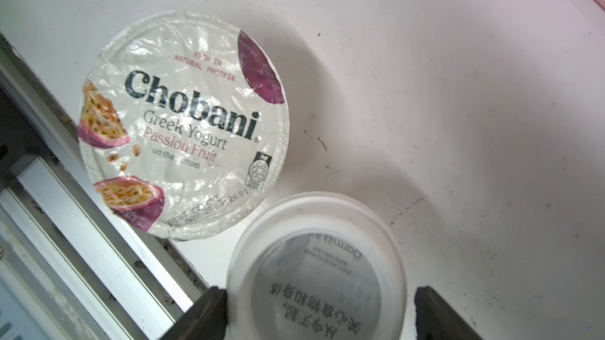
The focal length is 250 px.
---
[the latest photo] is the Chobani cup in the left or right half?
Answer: Left
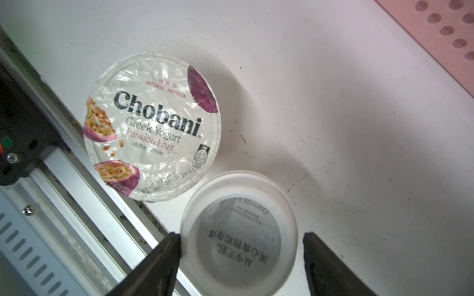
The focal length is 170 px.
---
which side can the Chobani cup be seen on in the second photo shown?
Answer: Left
